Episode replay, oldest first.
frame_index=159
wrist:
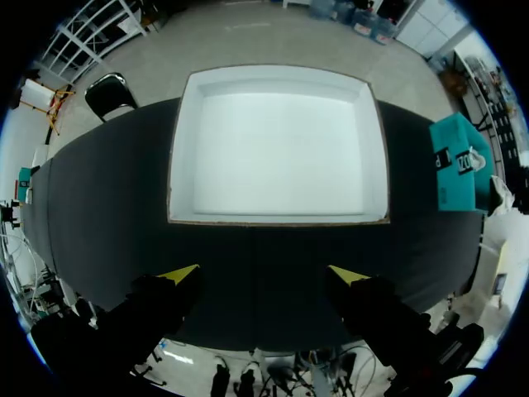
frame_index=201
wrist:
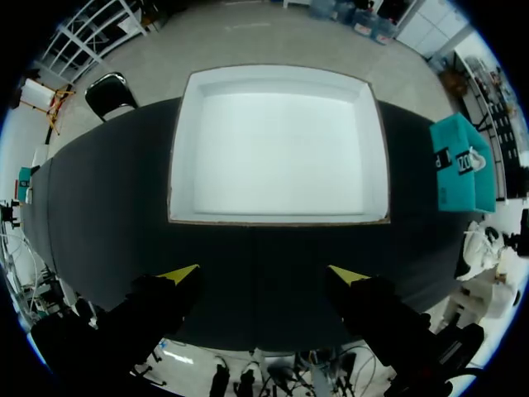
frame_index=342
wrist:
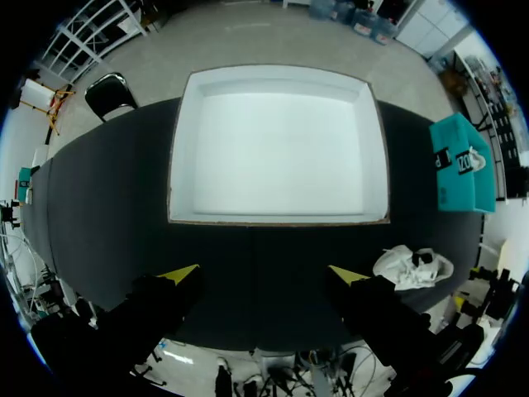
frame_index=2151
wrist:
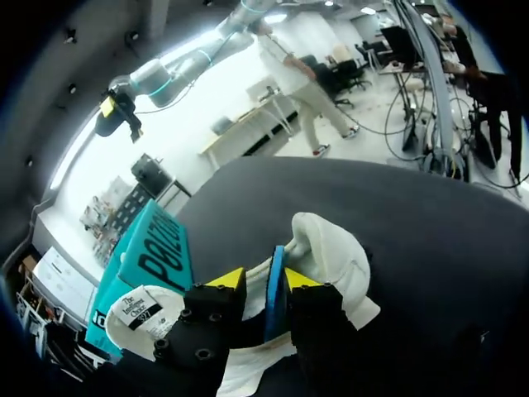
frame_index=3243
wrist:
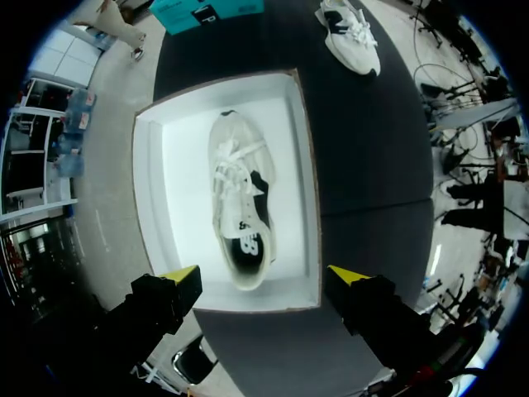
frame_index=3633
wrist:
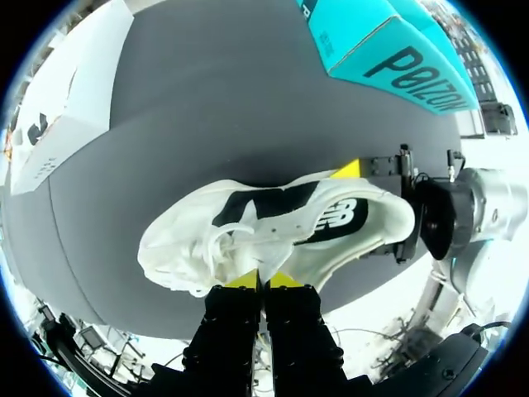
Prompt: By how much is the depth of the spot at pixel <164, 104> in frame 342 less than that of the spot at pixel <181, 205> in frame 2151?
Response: 248.5 centimetres.

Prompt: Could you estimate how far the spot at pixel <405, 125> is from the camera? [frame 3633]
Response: Approximately 23.1 centimetres.

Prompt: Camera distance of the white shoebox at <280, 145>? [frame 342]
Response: Approximately 34.8 centimetres.

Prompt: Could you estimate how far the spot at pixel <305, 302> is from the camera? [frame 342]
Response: Approximately 35.0 centimetres.

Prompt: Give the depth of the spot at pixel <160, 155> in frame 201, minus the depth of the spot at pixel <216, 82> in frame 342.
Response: 6.0 centimetres.

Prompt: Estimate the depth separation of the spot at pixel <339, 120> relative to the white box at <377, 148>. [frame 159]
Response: Approximately 7.2 centimetres.

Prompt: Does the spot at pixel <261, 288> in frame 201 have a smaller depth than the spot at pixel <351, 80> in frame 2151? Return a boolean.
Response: True

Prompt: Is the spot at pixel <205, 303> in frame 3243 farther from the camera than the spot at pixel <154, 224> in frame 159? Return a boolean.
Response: False

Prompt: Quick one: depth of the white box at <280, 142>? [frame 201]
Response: Approximately 34.8 centimetres.

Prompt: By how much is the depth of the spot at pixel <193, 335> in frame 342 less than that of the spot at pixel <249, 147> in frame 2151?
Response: 281.0 centimetres.

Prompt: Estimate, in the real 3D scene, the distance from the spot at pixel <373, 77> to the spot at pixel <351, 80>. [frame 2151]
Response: Approximately 82.2 centimetres.

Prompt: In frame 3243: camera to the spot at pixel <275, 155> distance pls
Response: Approximately 31.6 centimetres.

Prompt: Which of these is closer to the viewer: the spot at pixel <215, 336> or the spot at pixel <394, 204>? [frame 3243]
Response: The spot at pixel <394, 204>.

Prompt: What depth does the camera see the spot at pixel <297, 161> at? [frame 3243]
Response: Approximately 31.5 centimetres.

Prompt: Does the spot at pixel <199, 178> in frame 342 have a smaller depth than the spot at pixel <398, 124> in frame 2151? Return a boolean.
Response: True

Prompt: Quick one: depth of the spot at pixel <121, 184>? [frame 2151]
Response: Approximately 195.8 centimetres.

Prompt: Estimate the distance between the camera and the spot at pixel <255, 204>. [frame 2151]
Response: Approximately 39.4 centimetres.

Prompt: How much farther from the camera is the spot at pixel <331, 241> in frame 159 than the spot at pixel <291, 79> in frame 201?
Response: 6.4 centimetres.

